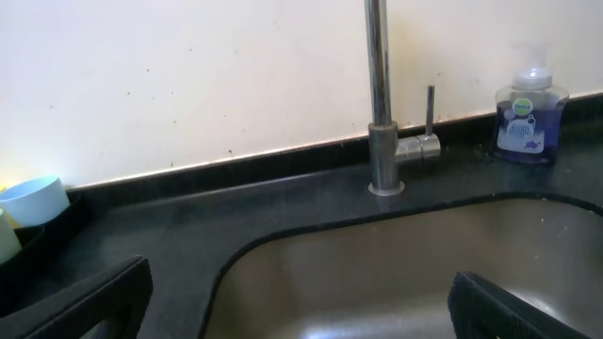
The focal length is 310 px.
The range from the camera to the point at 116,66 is 448 mm.
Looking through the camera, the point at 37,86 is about 453 mm away.
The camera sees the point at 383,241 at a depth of 399 mm.
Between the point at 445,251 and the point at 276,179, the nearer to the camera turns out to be the point at 445,251.
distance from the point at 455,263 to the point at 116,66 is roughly 556 mm
